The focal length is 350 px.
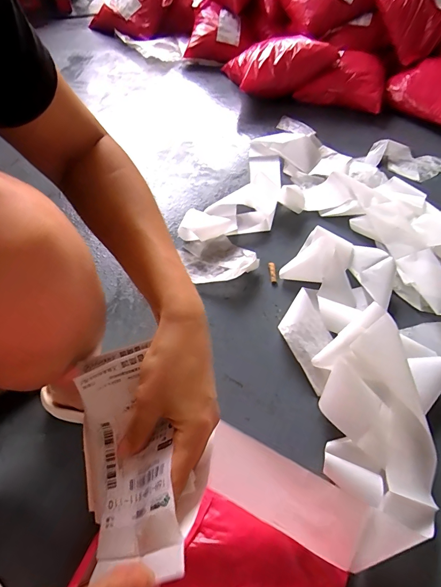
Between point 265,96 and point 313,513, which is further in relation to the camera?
point 265,96

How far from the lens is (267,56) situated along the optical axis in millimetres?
991

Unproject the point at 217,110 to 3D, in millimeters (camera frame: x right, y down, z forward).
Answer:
(-8, -566, 1082)

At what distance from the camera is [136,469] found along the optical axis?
27.7 cm

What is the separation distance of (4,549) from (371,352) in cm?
54.8

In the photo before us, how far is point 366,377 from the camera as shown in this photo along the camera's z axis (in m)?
0.514

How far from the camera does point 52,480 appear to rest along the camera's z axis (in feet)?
1.589

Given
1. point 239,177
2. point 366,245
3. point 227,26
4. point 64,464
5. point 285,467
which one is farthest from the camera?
point 227,26

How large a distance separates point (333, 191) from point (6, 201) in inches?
29.22

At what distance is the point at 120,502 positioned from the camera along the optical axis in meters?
0.269

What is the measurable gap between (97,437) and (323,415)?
13.14 inches

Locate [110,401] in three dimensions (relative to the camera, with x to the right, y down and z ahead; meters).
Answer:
(-0.092, 0.090, 0.291)

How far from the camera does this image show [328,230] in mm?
702

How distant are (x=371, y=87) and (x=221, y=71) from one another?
475 millimetres

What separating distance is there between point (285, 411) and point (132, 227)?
1.203 ft

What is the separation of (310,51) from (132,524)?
110.5 centimetres

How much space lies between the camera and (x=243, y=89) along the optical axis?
3.466ft

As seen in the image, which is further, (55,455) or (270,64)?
(270,64)

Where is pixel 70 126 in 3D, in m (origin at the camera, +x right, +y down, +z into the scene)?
(-0.121, -0.134, 0.281)

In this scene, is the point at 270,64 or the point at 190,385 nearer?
the point at 190,385

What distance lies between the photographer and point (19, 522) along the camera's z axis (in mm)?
453

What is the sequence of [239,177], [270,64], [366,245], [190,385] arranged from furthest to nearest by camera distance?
[270,64]
[239,177]
[366,245]
[190,385]

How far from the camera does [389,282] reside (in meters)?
0.669
